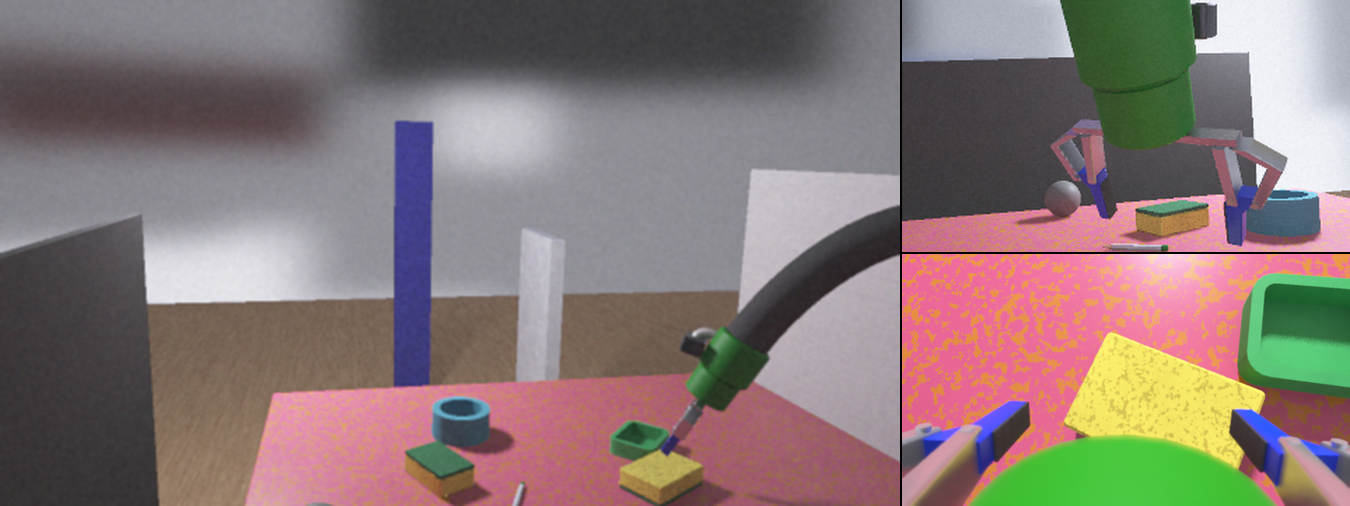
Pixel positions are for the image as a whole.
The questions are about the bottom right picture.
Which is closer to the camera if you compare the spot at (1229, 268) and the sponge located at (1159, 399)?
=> The sponge located at (1159, 399)
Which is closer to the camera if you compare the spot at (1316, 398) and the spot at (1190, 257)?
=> The spot at (1316, 398)
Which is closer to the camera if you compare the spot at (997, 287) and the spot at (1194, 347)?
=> The spot at (1194, 347)
